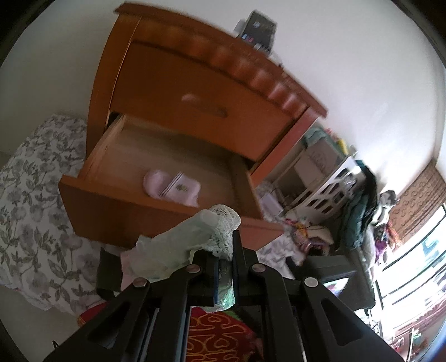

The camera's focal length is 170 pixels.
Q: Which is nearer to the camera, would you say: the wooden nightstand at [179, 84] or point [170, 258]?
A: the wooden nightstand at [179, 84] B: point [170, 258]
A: B: point [170, 258]
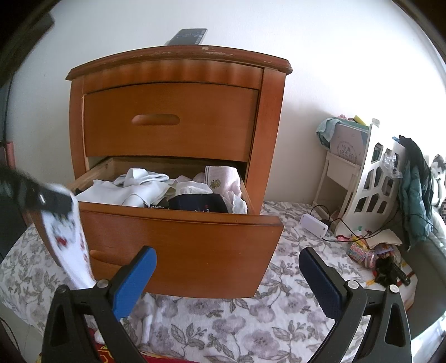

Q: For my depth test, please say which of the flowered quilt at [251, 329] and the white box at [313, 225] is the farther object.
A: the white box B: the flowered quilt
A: A: the white box
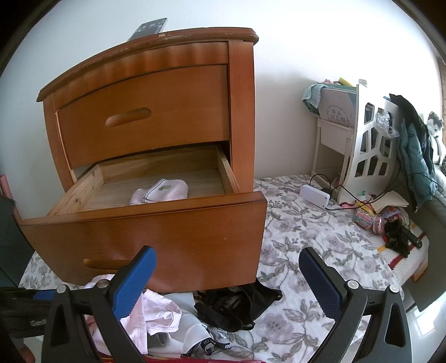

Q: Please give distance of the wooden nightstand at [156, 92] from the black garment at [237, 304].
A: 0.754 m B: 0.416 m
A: B: 0.416 m
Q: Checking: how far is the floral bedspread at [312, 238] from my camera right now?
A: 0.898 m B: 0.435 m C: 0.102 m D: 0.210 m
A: B: 0.435 m
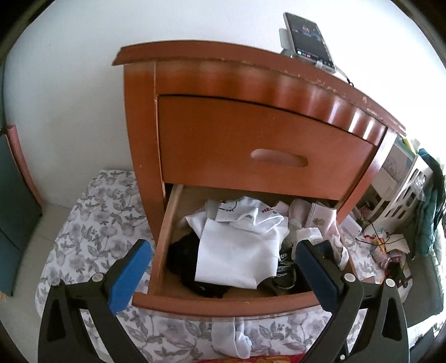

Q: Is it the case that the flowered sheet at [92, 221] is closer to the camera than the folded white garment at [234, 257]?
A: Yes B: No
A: B: No
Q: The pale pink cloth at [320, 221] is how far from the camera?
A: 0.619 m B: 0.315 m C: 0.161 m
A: B: 0.315 m
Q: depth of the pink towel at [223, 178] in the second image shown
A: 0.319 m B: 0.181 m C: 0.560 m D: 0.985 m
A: A: 0.319 m
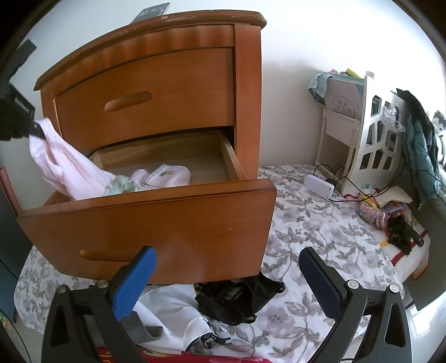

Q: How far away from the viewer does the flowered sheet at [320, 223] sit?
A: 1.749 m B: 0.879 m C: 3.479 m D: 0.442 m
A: D: 0.442 m
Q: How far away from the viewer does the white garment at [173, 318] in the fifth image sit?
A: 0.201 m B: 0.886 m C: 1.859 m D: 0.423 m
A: A: 0.201 m
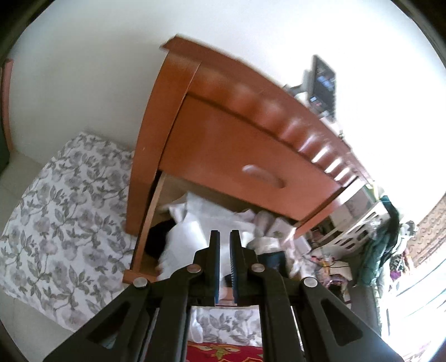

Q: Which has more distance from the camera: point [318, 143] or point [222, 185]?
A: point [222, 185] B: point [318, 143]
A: A: point [222, 185]
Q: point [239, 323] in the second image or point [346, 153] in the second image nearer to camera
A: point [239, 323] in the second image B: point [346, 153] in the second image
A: A: point [239, 323] in the second image
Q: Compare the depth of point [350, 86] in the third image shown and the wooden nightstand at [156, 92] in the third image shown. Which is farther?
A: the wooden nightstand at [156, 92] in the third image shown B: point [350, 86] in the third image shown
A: B: point [350, 86] in the third image shown
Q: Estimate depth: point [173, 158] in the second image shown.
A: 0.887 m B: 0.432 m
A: B: 0.432 m
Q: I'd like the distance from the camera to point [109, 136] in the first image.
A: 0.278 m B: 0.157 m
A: A: 0.278 m
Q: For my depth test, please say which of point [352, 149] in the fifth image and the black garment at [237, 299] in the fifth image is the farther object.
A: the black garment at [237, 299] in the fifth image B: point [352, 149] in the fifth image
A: B: point [352, 149] in the fifth image
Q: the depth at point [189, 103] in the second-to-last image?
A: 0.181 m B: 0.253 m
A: B: 0.253 m
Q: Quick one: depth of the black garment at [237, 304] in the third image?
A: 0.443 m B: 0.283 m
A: B: 0.283 m
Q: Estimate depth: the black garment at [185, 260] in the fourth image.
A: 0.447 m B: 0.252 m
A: B: 0.252 m
